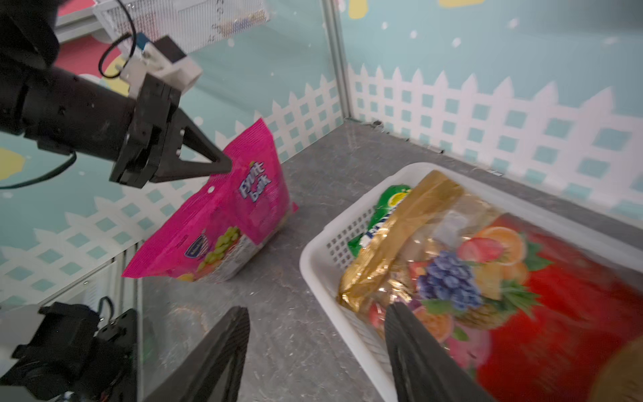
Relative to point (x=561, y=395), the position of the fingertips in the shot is higher.
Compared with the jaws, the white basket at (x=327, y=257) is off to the right.
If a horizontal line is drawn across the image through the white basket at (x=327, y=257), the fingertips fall below it.
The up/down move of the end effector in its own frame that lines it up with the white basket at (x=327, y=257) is 0.137 meters down.
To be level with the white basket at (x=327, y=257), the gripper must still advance 0.197 meters.
